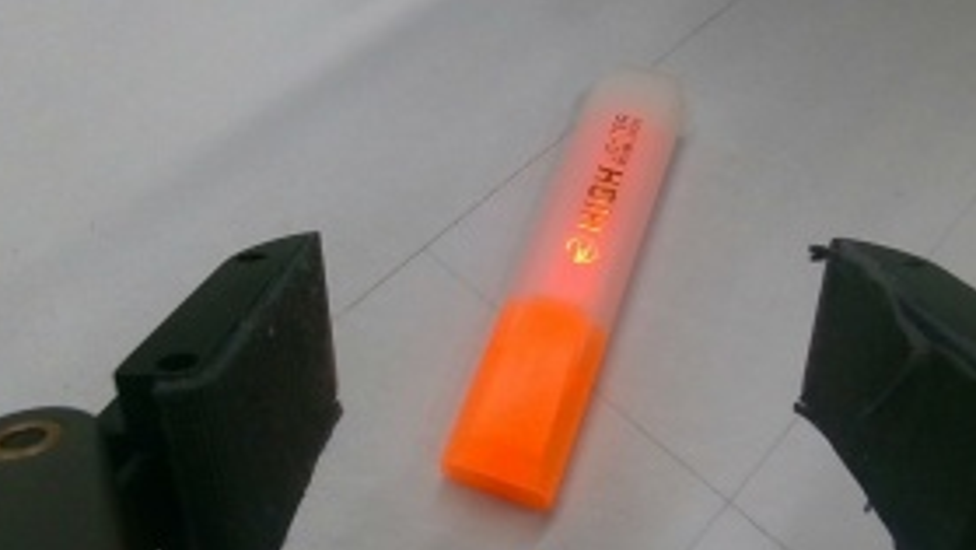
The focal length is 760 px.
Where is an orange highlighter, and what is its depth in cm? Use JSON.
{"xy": [512, 436], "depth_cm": 15.1}
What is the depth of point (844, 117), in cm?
21.0
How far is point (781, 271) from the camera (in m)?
0.185
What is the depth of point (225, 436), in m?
0.078
